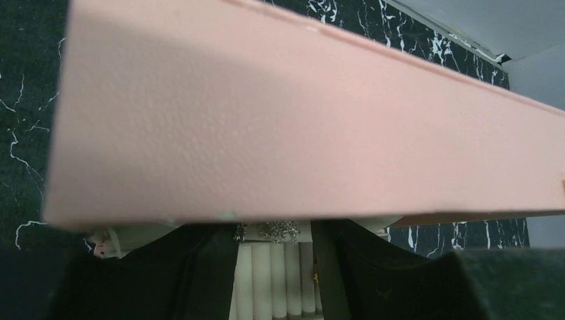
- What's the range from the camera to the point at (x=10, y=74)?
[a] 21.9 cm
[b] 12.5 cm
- [a] 21.9 cm
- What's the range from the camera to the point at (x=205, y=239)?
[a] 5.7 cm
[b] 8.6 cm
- [b] 8.6 cm
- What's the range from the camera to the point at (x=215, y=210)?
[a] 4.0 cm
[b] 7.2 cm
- [b] 7.2 cm
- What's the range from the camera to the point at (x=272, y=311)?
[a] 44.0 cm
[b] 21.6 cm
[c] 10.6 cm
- [b] 21.6 cm
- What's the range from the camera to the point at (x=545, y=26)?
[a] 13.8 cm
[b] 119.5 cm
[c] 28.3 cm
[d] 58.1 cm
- [d] 58.1 cm
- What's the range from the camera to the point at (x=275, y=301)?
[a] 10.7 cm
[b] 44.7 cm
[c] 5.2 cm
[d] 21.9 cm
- [d] 21.9 cm
